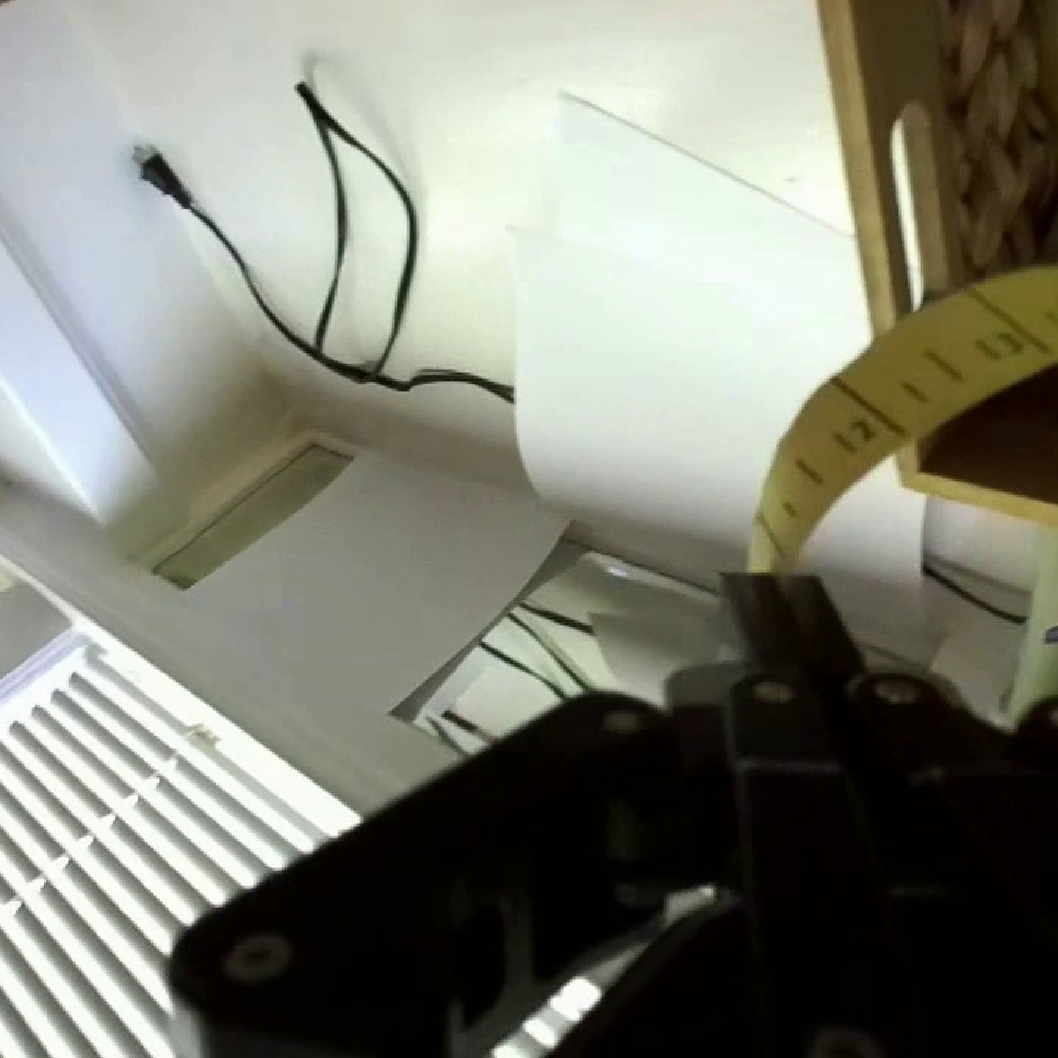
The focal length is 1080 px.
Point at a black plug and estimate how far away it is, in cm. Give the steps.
Location: (156, 171)
Edge pixels: (136, 147), (185, 208)
Span in pixels = sqrt((185 - 136)^2 + (208 - 147)^2) = 78 px
Physical span ≈ 6.3 cm
Distance = focal length * physical span / span in pixels = 1080 * 6.3 / 78 = 87.2 cm
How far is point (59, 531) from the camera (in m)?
1.023
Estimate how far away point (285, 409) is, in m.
1.053
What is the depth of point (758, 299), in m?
0.544
